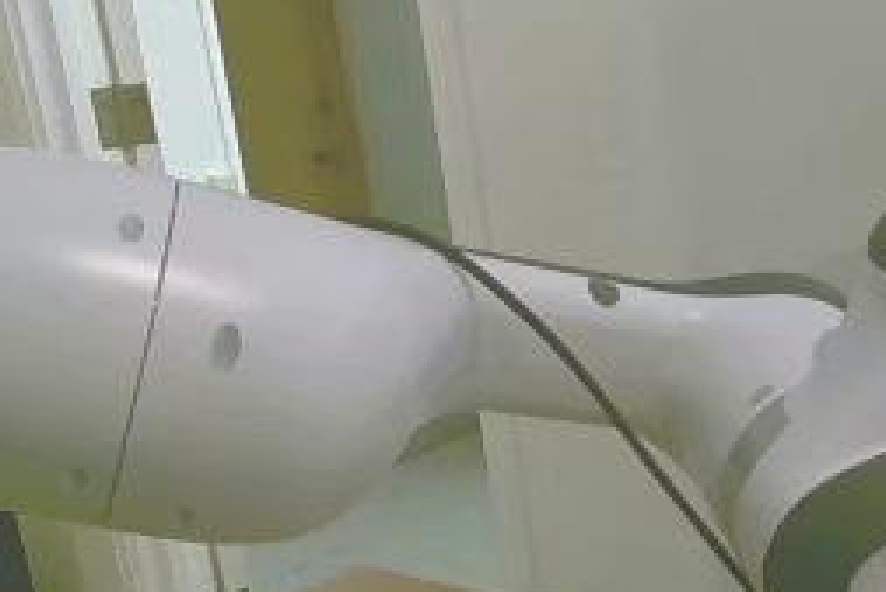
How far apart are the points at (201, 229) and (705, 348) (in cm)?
23.0
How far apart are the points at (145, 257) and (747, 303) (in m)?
0.265
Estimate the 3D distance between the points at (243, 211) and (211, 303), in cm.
3.7
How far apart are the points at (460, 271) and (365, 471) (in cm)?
10.2
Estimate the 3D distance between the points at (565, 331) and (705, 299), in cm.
7.0
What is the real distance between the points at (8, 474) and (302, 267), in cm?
9.9
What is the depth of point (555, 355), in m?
0.532
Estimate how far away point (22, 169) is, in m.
0.381
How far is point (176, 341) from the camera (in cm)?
37.1
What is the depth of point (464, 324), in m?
0.490
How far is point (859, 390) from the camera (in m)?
0.464
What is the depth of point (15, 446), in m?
0.373
